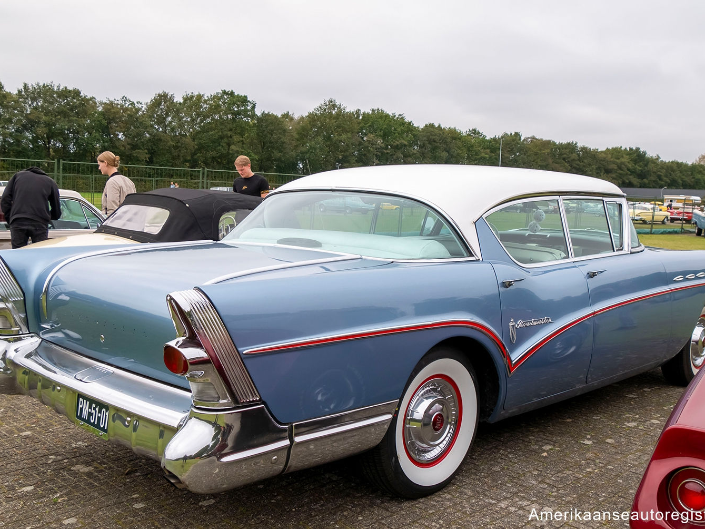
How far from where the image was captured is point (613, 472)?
10.9ft

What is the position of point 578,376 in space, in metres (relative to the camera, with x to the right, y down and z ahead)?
(1.28, 0.63, 3.70)

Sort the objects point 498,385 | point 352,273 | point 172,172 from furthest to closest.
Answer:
point 172,172
point 498,385
point 352,273

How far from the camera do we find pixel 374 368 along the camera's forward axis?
2582 mm

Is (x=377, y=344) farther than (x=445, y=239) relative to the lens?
No

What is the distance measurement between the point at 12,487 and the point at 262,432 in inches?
61.9

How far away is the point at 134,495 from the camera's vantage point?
2.99 metres

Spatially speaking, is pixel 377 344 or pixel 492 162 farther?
pixel 492 162

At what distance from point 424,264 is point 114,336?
1395 millimetres

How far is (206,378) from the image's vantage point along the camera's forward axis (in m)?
2.17

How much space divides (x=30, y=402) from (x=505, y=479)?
311 centimetres

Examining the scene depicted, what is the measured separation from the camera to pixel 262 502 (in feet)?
9.64

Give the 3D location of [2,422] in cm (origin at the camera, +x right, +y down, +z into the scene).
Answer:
(-211, 95, 393)

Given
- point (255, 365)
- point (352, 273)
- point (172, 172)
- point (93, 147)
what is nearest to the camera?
point (255, 365)

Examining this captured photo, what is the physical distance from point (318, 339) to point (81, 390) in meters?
1.07

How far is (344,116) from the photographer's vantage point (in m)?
72.4

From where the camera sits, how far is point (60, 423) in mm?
3948

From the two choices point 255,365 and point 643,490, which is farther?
point 255,365

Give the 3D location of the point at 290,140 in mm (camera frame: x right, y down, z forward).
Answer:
(-6180, -12437, 65488)

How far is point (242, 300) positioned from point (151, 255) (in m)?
1.20

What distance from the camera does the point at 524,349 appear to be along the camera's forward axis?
130 inches

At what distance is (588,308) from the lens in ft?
12.1

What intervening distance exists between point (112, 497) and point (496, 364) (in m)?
1.89
